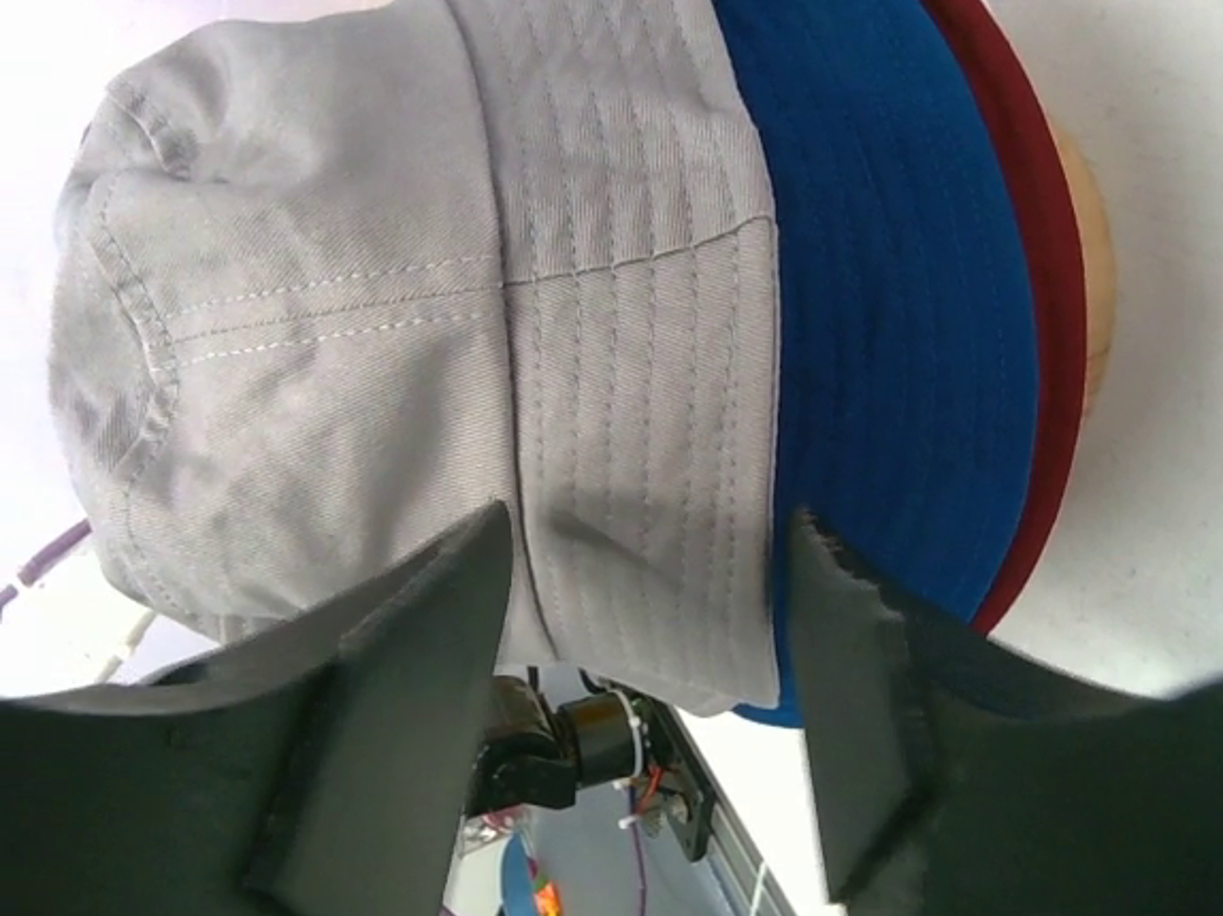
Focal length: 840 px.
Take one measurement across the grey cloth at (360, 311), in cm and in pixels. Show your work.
True span ≈ 13.5 cm
Endpoints: (56, 311), (776, 311)
Span in pixels = 776 − 56 = 720 px
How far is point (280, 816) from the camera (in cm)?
5.7
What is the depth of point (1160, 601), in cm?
23.8
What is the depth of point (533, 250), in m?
0.143
